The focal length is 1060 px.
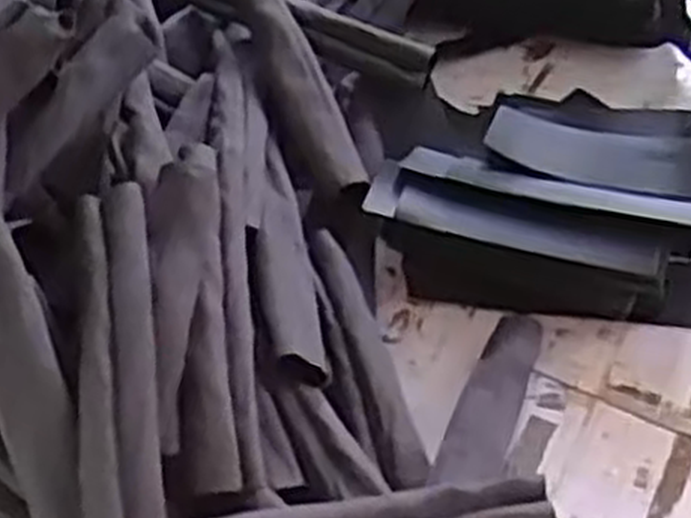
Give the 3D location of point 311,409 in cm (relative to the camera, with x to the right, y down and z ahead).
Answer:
(-1.8, 7.8, 56.1)

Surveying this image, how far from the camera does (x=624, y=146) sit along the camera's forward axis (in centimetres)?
67.1

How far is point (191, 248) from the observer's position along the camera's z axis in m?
0.532

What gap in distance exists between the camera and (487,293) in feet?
2.098

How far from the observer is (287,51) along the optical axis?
2.158 ft

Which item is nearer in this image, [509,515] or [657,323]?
[509,515]

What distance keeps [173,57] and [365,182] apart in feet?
0.525

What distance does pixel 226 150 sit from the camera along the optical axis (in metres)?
0.594

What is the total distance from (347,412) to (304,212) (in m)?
0.124

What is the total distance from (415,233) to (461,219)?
0.028 metres

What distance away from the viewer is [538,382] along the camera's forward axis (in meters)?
0.610

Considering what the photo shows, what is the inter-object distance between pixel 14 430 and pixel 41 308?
0.056 m

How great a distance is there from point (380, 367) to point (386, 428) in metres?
0.037

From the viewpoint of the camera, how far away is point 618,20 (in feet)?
2.562

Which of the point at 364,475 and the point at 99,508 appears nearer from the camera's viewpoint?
the point at 99,508

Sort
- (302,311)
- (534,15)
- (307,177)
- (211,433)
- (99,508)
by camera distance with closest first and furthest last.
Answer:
1. (99,508)
2. (211,433)
3. (302,311)
4. (307,177)
5. (534,15)

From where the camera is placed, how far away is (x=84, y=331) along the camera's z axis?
0.495 m

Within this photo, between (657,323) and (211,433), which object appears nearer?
(211,433)

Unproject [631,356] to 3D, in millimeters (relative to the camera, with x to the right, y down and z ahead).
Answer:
(165, 56, 621)

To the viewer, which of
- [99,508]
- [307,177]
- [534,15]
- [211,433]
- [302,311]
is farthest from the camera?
[534,15]

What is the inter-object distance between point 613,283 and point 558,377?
0.063 meters

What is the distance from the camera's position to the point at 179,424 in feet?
1.662

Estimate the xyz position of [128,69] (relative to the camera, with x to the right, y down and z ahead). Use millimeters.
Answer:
(-119, -104, 570)
